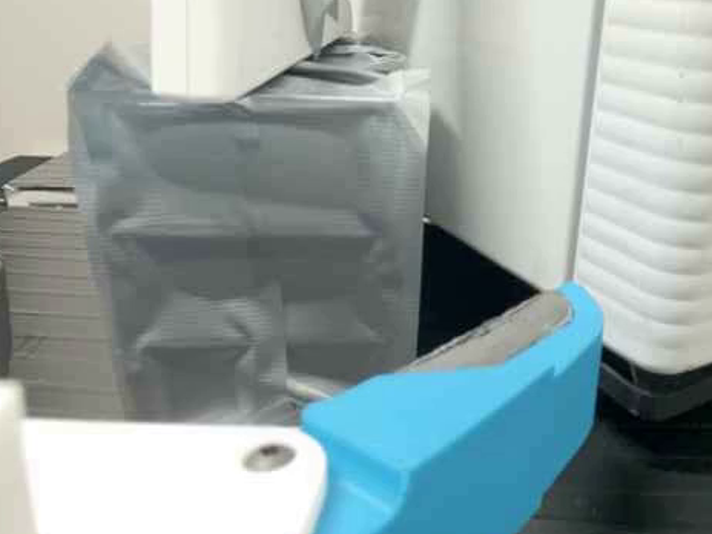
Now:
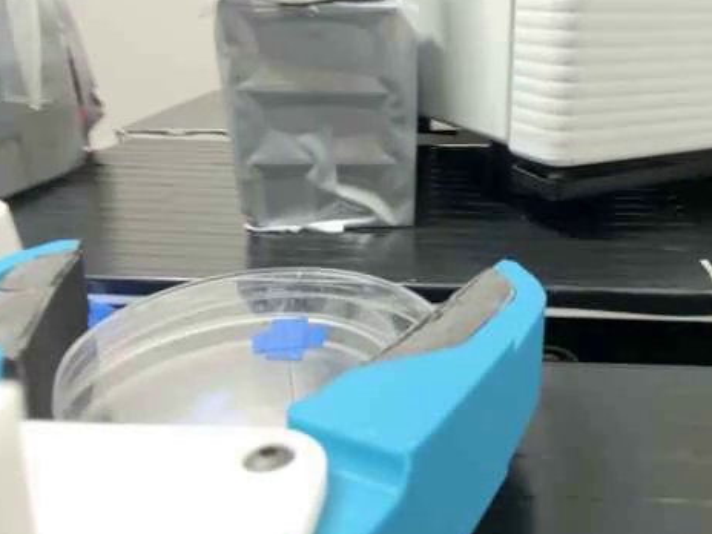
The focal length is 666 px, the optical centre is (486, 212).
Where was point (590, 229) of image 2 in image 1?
[691, 442]
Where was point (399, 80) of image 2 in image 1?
[395, 218]
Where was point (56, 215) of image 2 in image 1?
out of view
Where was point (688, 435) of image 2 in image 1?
out of view
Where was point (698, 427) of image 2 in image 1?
out of view
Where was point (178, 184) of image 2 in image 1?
[55, 314]
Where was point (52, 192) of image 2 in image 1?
out of view
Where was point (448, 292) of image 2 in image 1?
out of view
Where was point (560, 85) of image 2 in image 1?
[676, 251]
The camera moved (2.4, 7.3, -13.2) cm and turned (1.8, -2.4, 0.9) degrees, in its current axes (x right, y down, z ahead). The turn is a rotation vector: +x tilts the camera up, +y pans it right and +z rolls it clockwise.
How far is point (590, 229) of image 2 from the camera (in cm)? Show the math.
Match in image 1: (691, 442)
Lens distortion: small
Corrected for the turn = (691, 442) rotated by (-1.8, 2.4, -0.9) degrees = (728, 466)
Shift in y = 466 - 229 = 237 px
Pixels from centre = 466 - 212 = 254 px
Depth = (focal length * move down - pixels from centre * move ahead) / shift = (666 * 7.3 - 254 * (-13.2)) / 237 = (4861.8 - (-3352.8)) / 237 = 8214.6 / 237 = 34.7 cm
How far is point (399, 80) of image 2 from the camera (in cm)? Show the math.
Match in image 1: (395, 218)
Lens distortion: small
Corrected for the turn = (395, 218) rotated by (-1.8, 2.4, -0.9) degrees = (423, 240)
Shift in y = 240 - 80 = 160 px
Pixels from centre = 240 - 212 = 28 px
Depth = (focal length * move down - pixels from centre * move ahead) / shift = (666 * 7.3 - 28 * (-13.2)) / 160 = (4861.8 - (-369.6)) / 160 = 5231.4 / 160 = 32.7 cm
